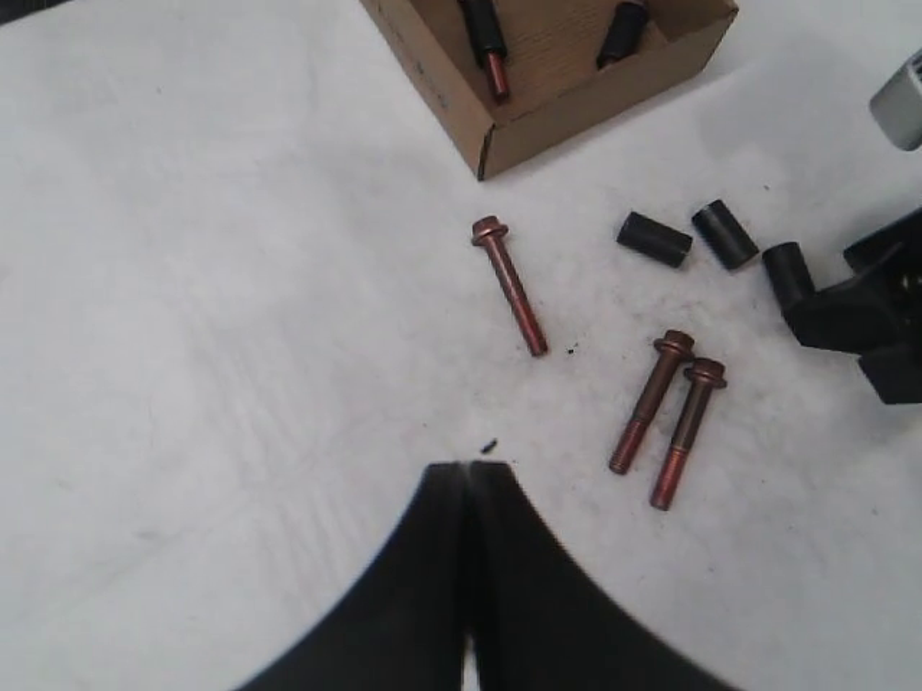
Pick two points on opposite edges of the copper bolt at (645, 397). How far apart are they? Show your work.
Physical span ≈ 7.1 cm
Opposite edges: (609, 461), (683, 332)
Span in the image = sqrt((683 - 609)^2 + (461 - 332)^2) = 149 px
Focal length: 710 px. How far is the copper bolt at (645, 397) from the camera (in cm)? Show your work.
Depth = focal length * physical span / span in the image = 710 * 7.1 / 149 = 33.8 cm
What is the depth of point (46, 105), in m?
0.37
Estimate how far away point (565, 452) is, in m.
0.33
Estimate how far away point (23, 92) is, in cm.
37.2
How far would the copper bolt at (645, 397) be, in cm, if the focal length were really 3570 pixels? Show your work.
Depth = focal length * physical span / span in the image = 3570 * 7.1 / 149 = 170.1 cm
